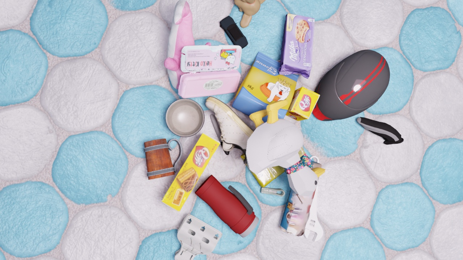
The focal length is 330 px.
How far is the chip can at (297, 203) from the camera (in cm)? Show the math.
Edges: (320, 168), (318, 239)
Physical size across the line of sight ~ 21.8 cm
Size in the image = sqrt((320 - 318)**2 + (239 - 168)**2) = 71 px
Distance from the camera = focal length * physical size / size in the image = 330 * 21.8 / 71 = 101.3 cm
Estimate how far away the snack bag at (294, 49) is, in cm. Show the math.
Edges: (301, 15), (294, 74)
Physical size across the line of sight ~ 18.5 cm
Size in the image = sqrt((301 - 294)**2 + (74 - 15)**2) = 59 px
Distance from the camera = focal length * physical size / size in the image = 330 * 18.5 / 59 = 103.5 cm
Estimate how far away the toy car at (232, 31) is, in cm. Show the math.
Edges: (223, 18), (244, 47)
Physical size across the line of sight ~ 11.3 cm
Size in the image = sqrt((244 - 223)**2 + (47 - 18)**2) = 36 px
Distance from the camera = focal length * physical size / size in the image = 330 * 11.3 / 36 = 103.6 cm
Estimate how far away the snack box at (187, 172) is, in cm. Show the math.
Edges: (211, 138), (169, 206)
Physical size across the line of sight ~ 23.8 cm
Size in the image = sqrt((211 - 169)**2 + (206 - 138)**2) = 80 px
Distance from the camera = focal length * physical size / size in the image = 330 * 23.8 / 80 = 98.2 cm
